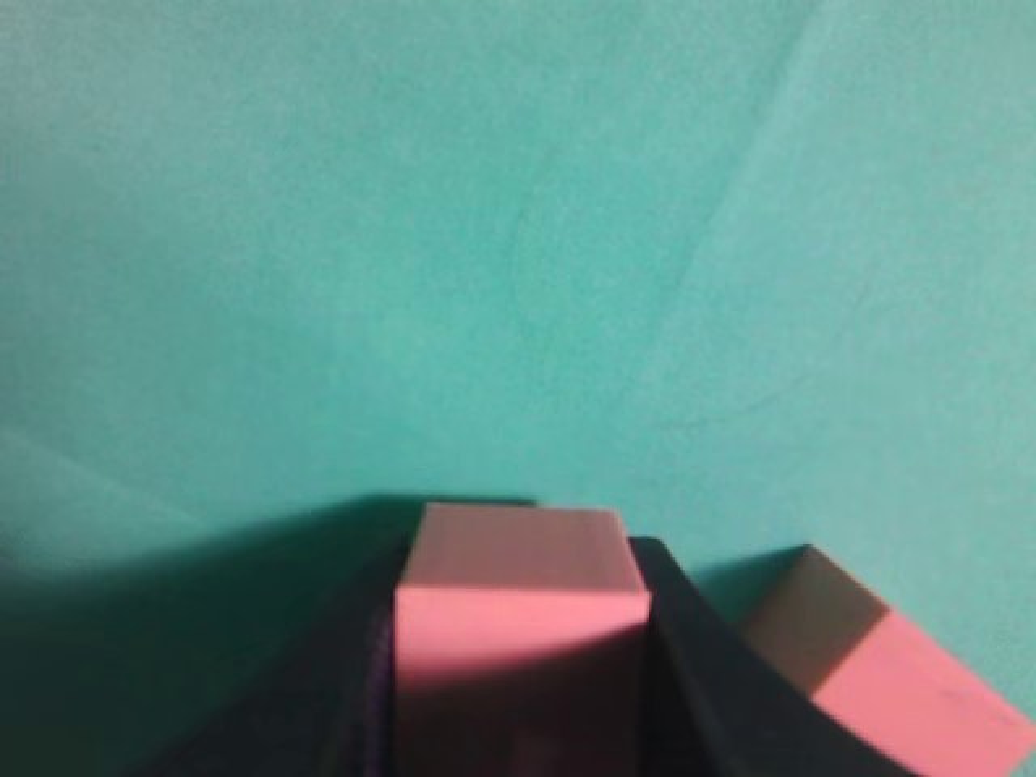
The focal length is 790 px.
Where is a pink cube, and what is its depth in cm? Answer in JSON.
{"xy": [523, 602], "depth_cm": 9.3}
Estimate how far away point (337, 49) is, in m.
0.13
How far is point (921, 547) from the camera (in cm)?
14.2
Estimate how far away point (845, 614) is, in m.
0.12
